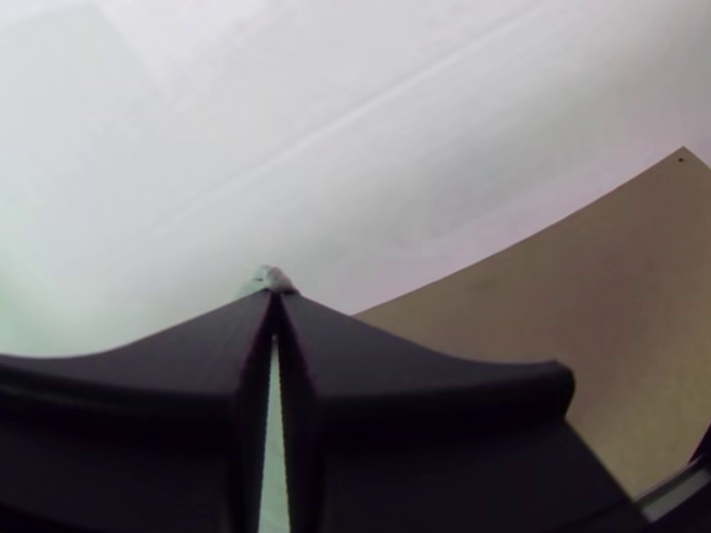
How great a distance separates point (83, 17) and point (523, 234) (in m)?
0.57

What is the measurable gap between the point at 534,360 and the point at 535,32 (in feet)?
1.05

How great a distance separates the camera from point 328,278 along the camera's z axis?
1.780ft

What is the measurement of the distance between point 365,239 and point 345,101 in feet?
0.56

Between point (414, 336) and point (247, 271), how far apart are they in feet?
0.75

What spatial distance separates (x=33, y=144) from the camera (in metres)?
0.41

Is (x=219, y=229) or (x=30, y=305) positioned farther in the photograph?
(x=30, y=305)

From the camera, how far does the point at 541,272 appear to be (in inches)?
16.97

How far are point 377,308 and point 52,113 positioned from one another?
476 millimetres

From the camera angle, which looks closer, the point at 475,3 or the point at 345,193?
the point at 475,3

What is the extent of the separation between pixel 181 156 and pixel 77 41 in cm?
18.6

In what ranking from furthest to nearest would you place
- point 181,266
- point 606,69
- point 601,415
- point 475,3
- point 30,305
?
point 30,305
point 181,266
point 606,69
point 475,3
point 601,415

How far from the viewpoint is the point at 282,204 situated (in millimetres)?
478

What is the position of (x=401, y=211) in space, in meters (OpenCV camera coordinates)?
(0.053, -0.063, 0.484)

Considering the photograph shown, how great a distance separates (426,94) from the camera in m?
0.40

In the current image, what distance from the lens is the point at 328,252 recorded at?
51.9 cm

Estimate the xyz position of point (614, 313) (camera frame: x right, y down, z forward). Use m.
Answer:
(0.247, 0.055, 0.347)

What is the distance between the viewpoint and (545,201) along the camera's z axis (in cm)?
47.6

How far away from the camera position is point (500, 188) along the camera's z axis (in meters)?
0.47

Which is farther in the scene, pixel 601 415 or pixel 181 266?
pixel 181 266

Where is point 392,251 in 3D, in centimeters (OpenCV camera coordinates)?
(4.5, -1.7, 51.7)

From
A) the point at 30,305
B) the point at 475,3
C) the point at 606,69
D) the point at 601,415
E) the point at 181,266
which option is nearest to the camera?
the point at 601,415

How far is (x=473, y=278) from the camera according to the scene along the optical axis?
482mm
